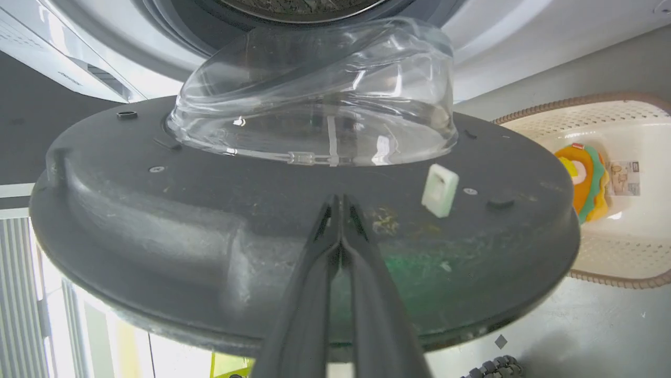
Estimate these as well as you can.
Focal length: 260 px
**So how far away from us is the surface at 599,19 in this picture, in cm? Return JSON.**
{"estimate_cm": 29.1}

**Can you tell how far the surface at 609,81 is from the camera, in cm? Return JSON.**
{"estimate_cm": 38.7}

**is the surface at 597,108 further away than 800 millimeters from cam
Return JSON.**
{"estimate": false}

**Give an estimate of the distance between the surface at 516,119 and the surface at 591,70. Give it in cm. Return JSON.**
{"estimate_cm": 16.0}

